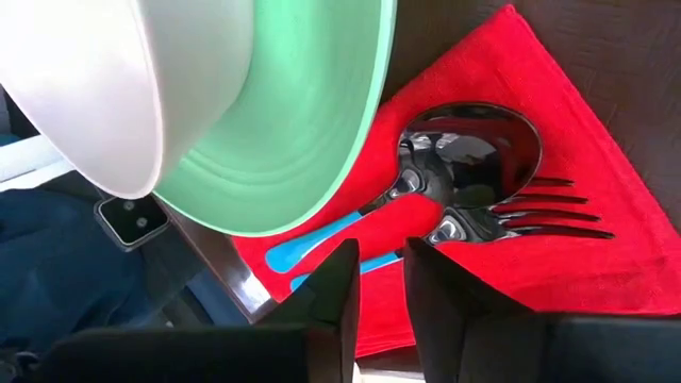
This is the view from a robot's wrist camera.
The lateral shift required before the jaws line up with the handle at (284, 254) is two inches left.
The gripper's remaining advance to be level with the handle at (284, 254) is four inches.
